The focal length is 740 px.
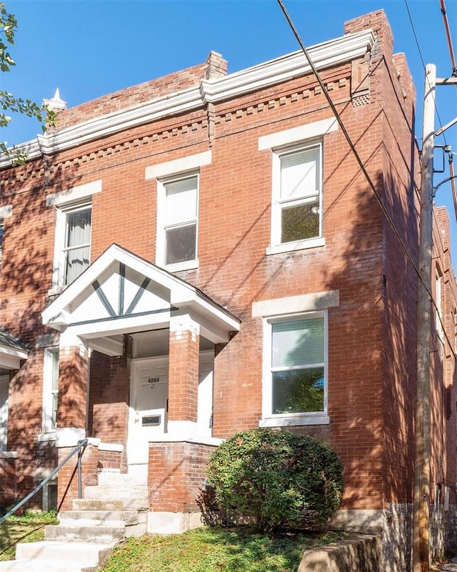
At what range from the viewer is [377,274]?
12781 mm

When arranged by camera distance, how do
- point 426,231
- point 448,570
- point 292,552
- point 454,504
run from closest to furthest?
point 292,552 < point 426,231 < point 448,570 < point 454,504

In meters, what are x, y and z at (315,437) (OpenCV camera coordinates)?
(1.49, 2.57, 12.53)

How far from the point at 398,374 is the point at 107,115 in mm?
8520

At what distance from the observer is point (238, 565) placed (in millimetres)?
9898

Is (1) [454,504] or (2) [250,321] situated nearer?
(2) [250,321]

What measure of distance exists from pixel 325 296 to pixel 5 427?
825 cm

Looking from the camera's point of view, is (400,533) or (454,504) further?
(454,504)

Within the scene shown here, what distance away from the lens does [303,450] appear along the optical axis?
1116 cm

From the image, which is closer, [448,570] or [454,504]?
[448,570]

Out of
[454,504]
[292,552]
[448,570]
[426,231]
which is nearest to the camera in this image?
[292,552]

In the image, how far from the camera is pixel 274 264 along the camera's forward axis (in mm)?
13898

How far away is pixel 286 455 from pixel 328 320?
9.60 ft

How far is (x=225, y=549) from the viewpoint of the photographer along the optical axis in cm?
1051

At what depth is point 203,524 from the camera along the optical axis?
12273mm

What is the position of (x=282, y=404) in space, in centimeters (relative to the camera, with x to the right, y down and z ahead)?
(97, 213, 1331)

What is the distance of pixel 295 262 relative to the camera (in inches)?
539

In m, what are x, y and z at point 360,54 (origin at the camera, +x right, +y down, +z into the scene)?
(2.44, -4.26, 13.60)

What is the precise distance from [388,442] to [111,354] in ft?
19.7

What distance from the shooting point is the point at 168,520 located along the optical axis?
11.8 metres

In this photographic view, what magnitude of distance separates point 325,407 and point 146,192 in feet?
20.4

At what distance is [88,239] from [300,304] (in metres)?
5.81

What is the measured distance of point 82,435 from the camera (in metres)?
14.0
